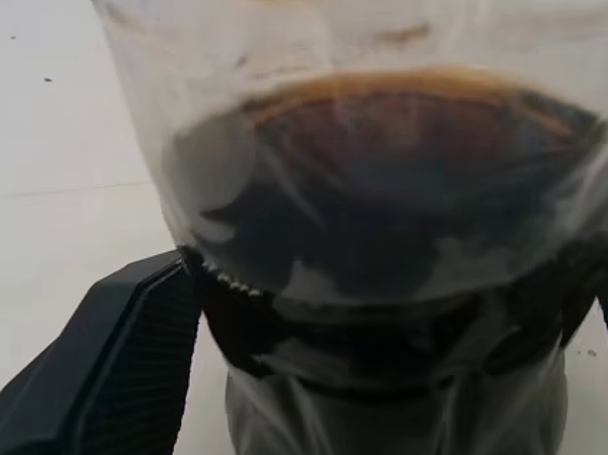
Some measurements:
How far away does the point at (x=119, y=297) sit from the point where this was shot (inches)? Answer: 3.0
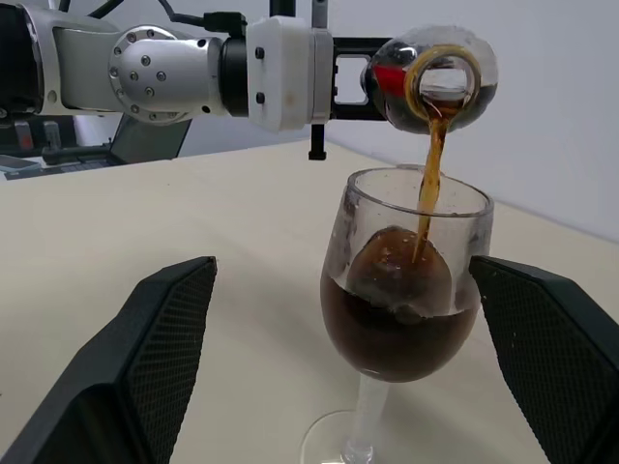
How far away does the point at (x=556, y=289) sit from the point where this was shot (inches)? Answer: 2.9
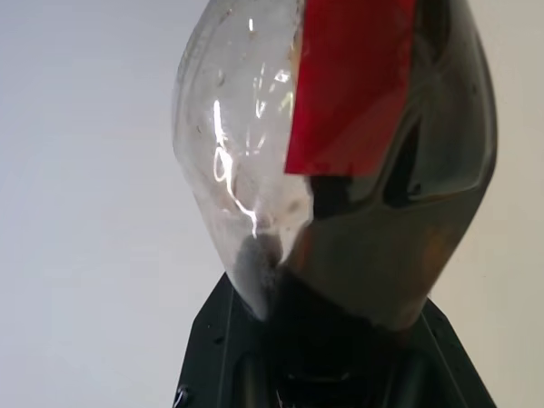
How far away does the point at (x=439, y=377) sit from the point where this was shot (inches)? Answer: 2.4
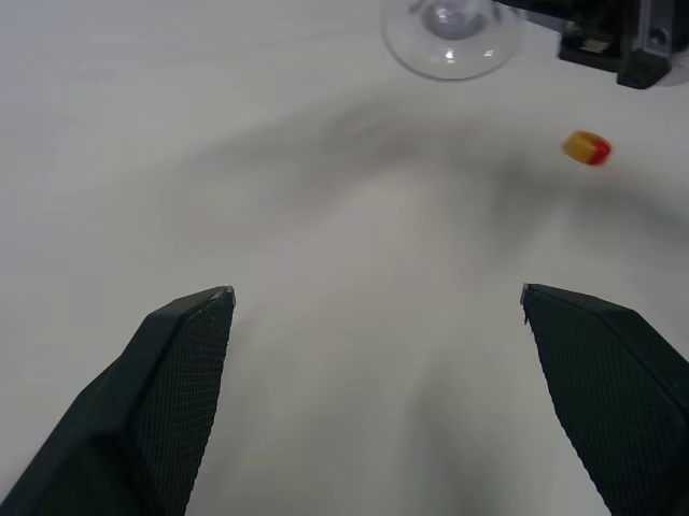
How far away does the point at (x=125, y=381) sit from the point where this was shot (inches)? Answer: 2.4
